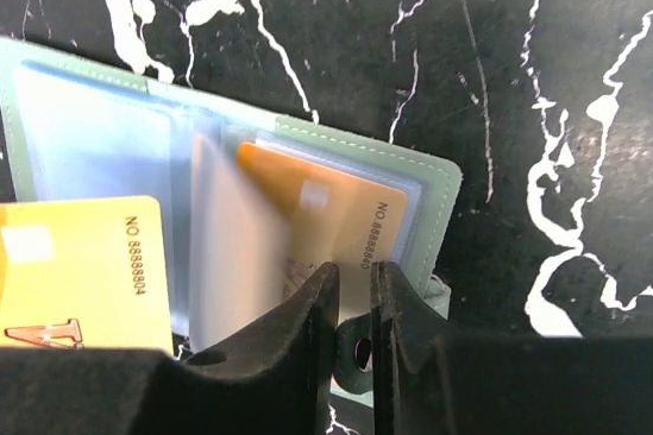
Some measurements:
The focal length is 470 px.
### does the gripper need to shift right to line up with the orange-tan credit card located at (82, 263)
No.

